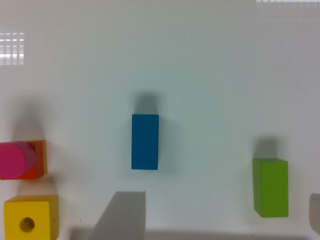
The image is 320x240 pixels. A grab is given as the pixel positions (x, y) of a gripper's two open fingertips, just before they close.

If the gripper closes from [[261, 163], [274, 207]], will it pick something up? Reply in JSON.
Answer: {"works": false, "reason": "too_narrow"}

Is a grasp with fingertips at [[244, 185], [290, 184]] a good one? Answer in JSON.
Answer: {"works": true}

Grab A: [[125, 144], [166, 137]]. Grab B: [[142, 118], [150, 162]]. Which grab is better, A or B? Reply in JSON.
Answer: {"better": "A", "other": "too_narrow"}

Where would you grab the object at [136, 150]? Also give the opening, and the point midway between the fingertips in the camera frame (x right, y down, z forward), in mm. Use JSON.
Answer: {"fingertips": [[124, 140], [168, 140]], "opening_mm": 50, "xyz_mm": [-17, 24, 348]}

